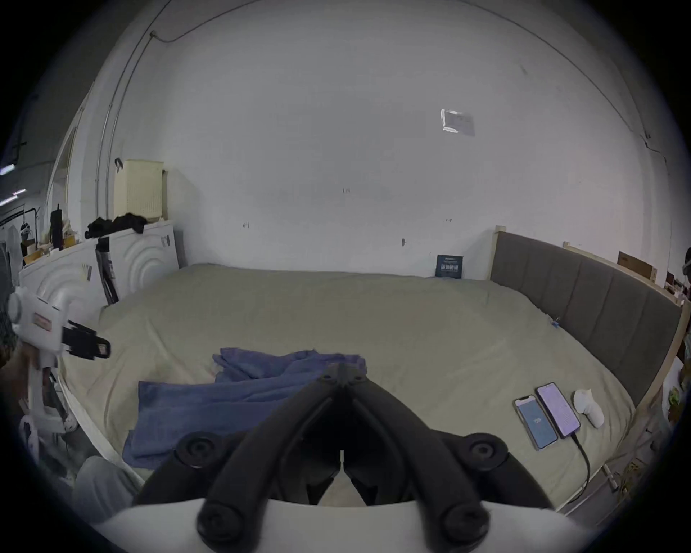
In this image, the depth of the spot at (431,309) is roughly 71.8 centimeters.
The camera sees the spot at (229,180) at a depth of 110.6 centimeters.
From the viewpoint of this photo, the spot at (465,199) is 103.2 centimeters away.
The distance from the spot at (465,199) to the spot at (247,223) is 135.5 centimeters.
The camera is separated from the spot at (324,200) by 111.1 centimeters.
The distance from the camera to the spot at (467,250) is 112.2 centimeters.
The distance from the camera to the spot at (247,223) is 118.6 centimeters.
